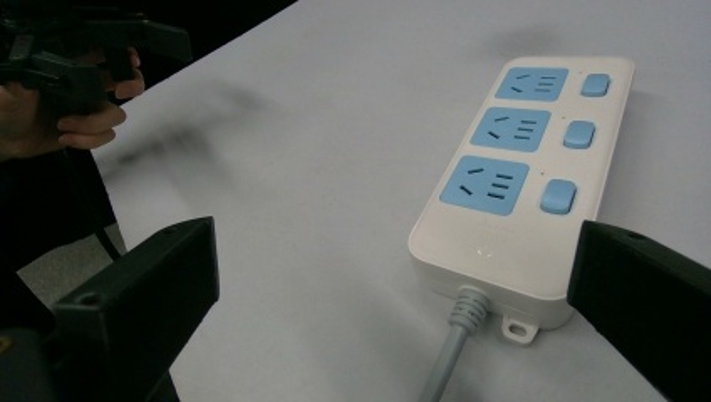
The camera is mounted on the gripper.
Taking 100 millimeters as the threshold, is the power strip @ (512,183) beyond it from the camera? Yes.
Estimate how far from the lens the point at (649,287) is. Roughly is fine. 71 millimeters.
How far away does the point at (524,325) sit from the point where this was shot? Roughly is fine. 150 millimeters.
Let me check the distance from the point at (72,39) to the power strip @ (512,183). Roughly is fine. 336 millimeters.
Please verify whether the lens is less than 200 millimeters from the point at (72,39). No.
